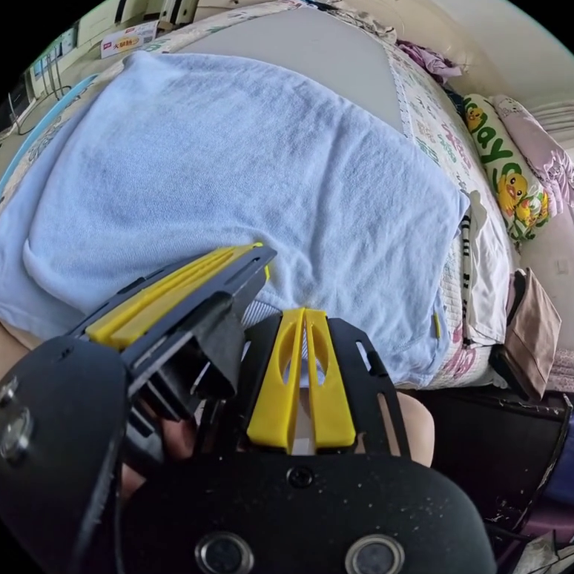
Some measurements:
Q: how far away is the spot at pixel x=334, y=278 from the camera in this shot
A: About 28.3 centimeters.
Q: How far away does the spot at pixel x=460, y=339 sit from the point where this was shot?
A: About 45.2 centimeters.
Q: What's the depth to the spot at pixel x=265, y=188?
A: About 25.3 centimeters.
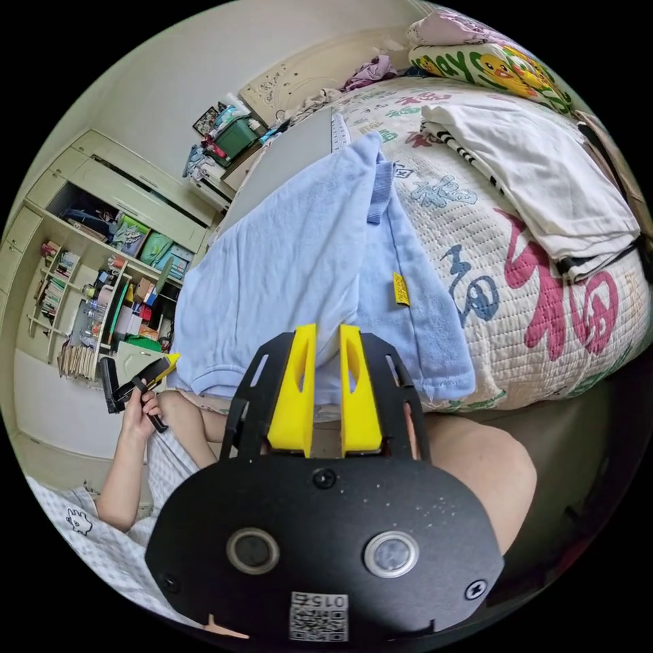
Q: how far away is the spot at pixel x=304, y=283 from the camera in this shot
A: About 31.0 centimeters.
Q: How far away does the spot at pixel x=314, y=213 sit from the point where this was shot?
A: About 31.4 centimeters.
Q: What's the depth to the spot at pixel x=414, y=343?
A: About 20.8 centimeters.
